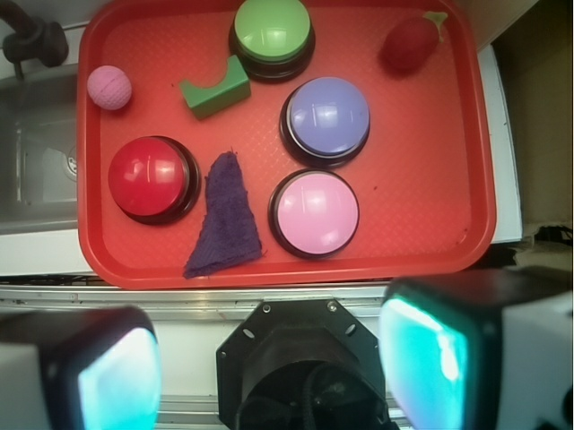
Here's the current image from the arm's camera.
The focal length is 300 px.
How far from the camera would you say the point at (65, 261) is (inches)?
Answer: 11.2
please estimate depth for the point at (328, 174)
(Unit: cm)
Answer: 26.3
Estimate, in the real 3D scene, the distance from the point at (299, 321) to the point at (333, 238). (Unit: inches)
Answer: 3.2
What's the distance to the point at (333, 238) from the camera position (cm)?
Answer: 26.1
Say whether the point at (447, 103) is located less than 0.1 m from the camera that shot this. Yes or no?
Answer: No.
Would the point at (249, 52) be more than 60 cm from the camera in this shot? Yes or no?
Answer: No.
